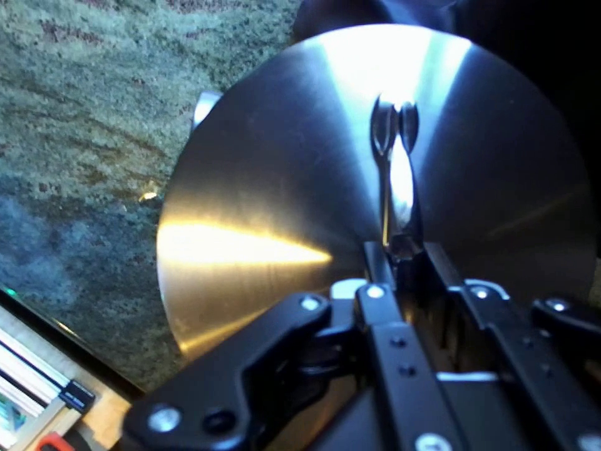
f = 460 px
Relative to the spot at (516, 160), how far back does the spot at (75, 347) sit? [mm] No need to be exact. Roughly 413 millimeters.
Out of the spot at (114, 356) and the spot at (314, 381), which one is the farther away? The spot at (114, 356).
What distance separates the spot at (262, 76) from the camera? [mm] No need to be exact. Roughly 169 millimeters.
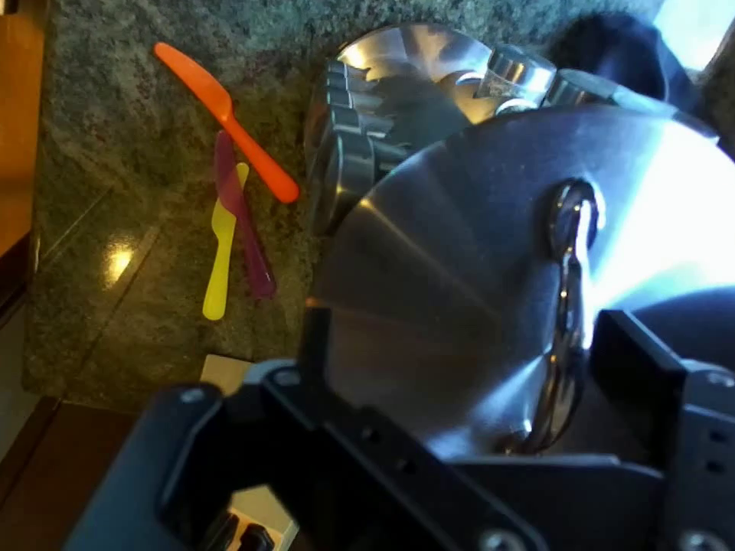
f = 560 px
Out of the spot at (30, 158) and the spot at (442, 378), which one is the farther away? The spot at (30, 158).
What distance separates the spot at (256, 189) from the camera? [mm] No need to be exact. Roughly 530 millimeters.
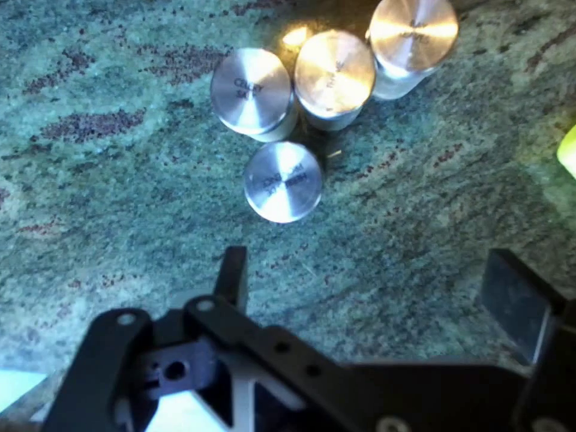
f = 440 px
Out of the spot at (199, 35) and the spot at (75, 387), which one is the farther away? The spot at (199, 35).
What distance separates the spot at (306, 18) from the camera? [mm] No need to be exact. Roughly 315 millimeters.
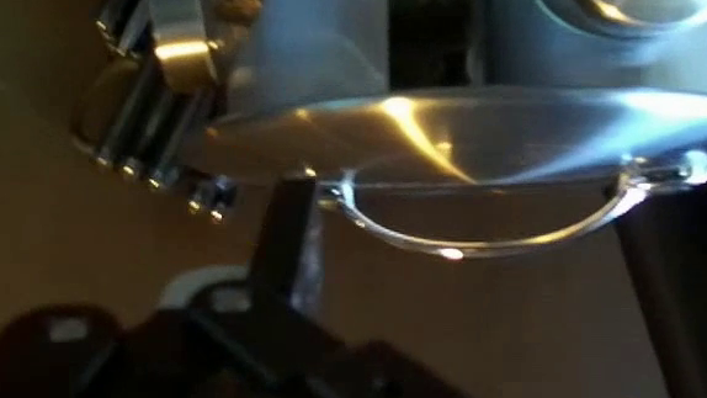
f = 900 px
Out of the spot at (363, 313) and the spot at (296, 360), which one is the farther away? The spot at (363, 313).
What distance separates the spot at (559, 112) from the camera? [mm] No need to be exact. Roughly 196 millimeters.
